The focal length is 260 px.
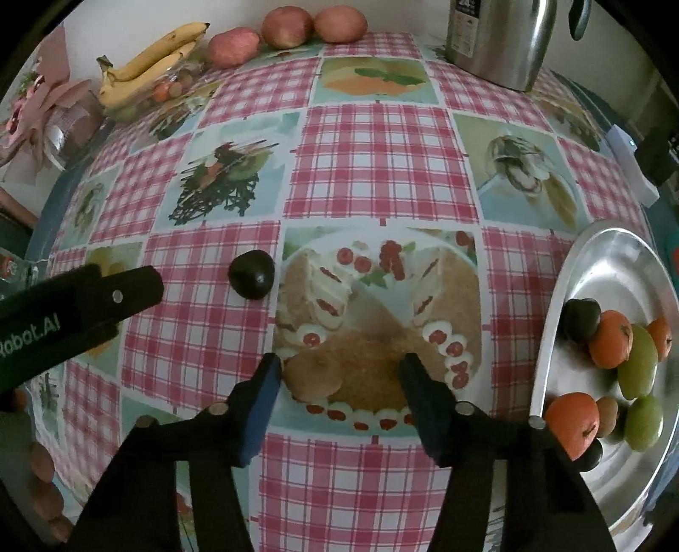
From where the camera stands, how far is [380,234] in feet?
0.473

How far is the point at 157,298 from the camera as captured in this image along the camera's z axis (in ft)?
0.331

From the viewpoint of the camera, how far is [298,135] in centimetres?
17.6

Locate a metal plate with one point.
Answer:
(564,297)

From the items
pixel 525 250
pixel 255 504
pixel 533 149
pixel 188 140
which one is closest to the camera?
pixel 255 504

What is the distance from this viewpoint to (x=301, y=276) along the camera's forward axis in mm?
144

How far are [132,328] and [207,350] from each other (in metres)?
0.077

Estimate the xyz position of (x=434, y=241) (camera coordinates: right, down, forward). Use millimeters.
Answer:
(55, -29, 139)

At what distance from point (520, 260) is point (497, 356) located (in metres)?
0.061

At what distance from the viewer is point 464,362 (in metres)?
0.121

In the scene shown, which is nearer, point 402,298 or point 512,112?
point 402,298

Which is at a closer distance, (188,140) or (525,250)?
(525,250)

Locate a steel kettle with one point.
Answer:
[501, 38]

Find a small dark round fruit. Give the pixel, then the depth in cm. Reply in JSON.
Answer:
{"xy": [251, 274], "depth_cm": 12.8}

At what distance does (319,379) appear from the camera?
0.354ft

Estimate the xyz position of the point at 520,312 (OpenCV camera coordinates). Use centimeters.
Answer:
(10.4, 1.2, 12.3)

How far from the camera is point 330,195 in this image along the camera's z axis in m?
0.155

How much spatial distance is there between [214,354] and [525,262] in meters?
0.195

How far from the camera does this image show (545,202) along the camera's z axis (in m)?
0.138

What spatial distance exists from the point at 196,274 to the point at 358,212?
11.1 centimetres
